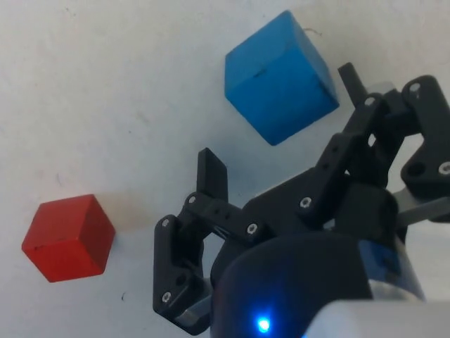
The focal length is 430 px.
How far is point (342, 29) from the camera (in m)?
0.275
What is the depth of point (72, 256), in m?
0.344
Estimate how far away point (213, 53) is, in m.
0.284
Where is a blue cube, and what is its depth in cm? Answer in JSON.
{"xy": [278, 82], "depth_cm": 24.2}
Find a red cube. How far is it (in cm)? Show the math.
Location: (69, 237)
Opposite edges: (21, 247), (114, 230)
Size in the image = √((114 - 21)² + (247 - 230)²) = 95 px
Actual size ≈ 7.9 cm
Depth = focal length · actual size / size in the image = 430 · 7.9 / 95 = 35.8 cm
